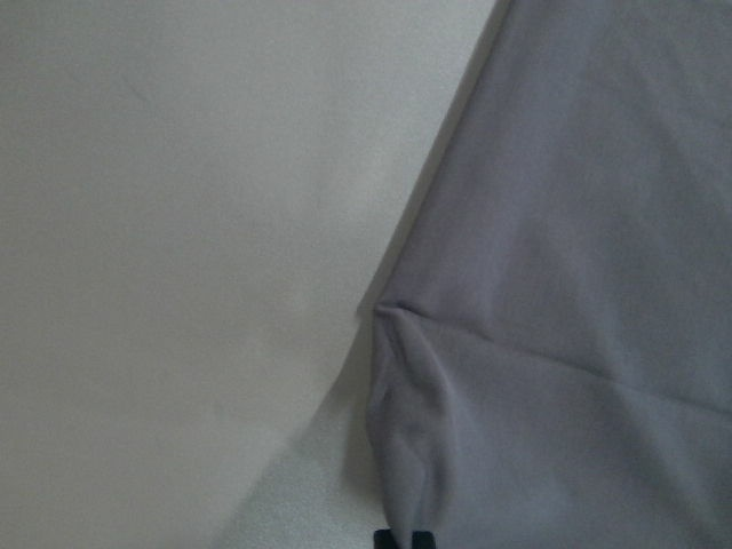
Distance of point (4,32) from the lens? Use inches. 6.5 in
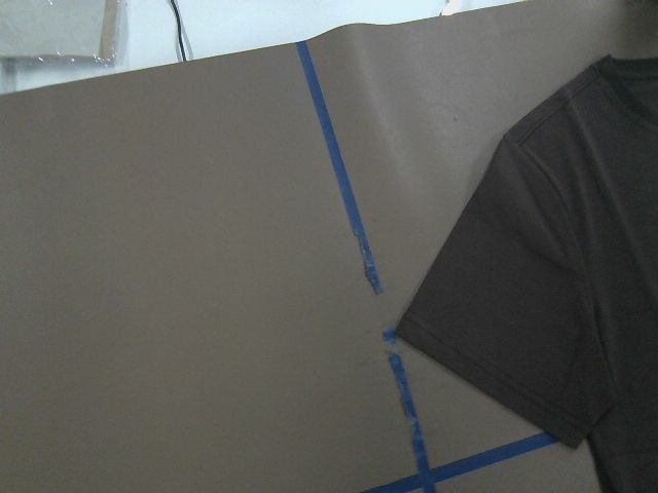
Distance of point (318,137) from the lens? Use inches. 17.2 in
